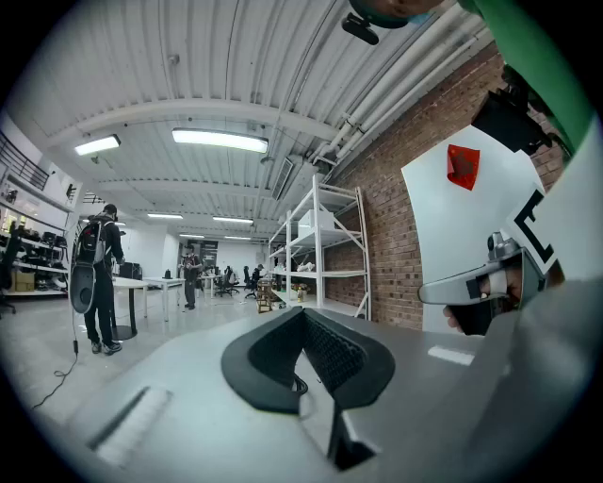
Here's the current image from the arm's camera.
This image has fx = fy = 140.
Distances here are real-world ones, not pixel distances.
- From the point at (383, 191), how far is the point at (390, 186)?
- Approximately 9 cm.
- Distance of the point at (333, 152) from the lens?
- The point at (333, 152) sits about 179 cm away.
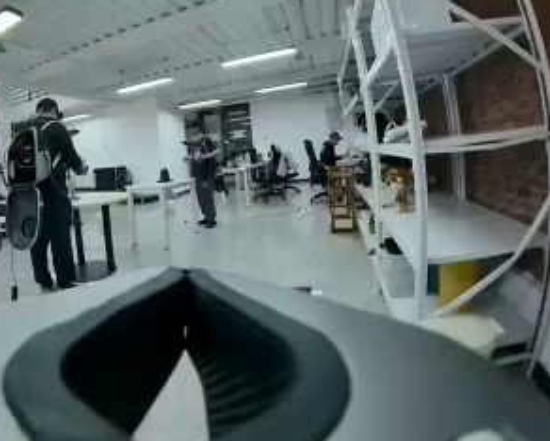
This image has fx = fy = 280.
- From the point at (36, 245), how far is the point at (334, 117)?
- Approximately 509 cm.
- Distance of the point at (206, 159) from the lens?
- The point at (206, 159) sits about 383 cm away.
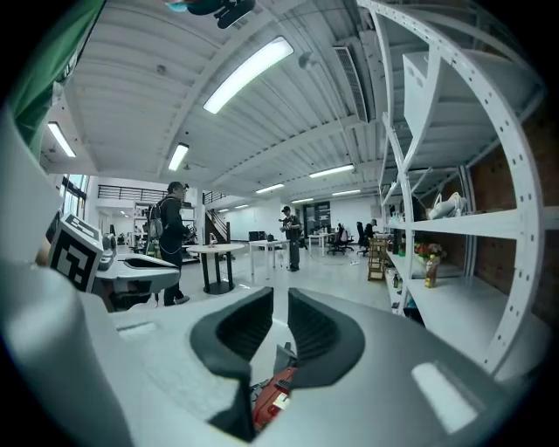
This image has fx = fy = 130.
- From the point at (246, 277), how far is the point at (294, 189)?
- Approximately 349 cm.
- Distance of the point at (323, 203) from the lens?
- The point at (323, 203) sits about 494 cm away.
